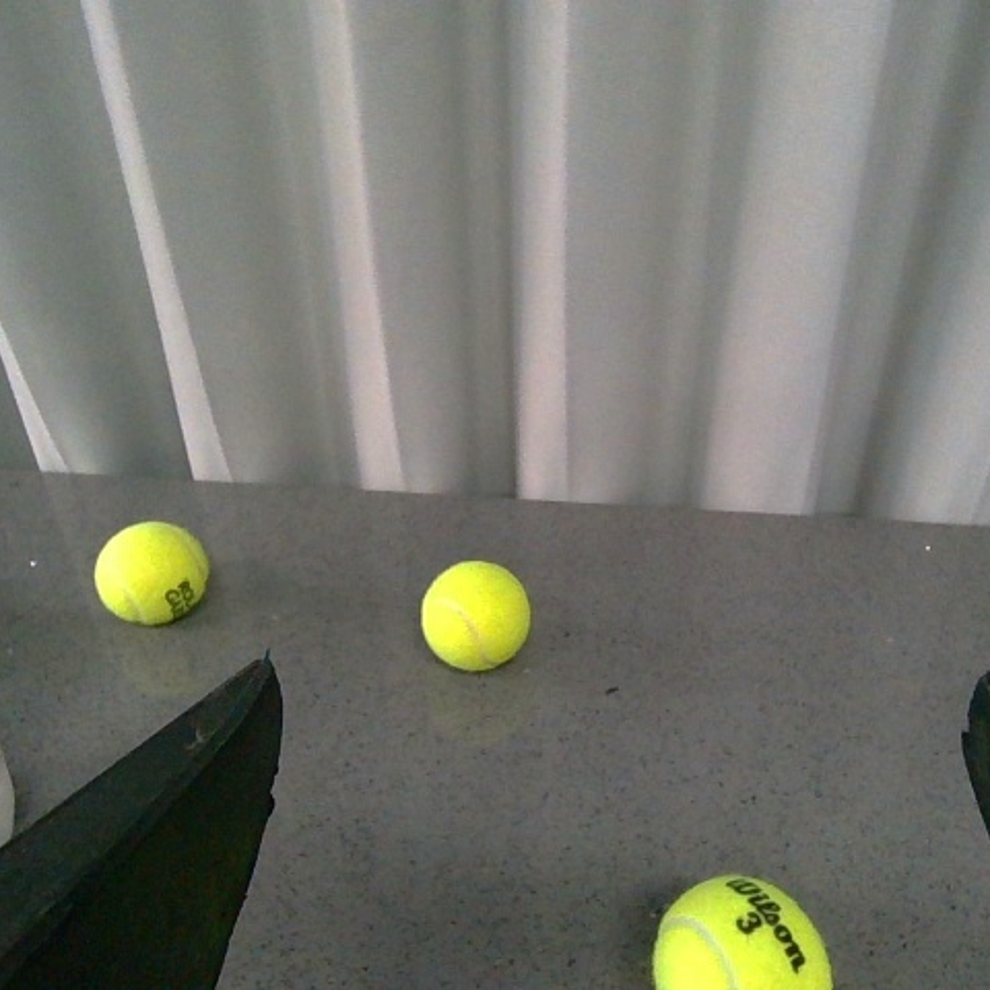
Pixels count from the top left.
Give the sideways, vertical and forward/back distances from the fingertips to the tennis ball seen at (733, 933).
Answer:
My fingers reach the tennis ball seen at (733, 933) once I move 62 millimetres right, 221 millimetres down and 108 millimetres forward.
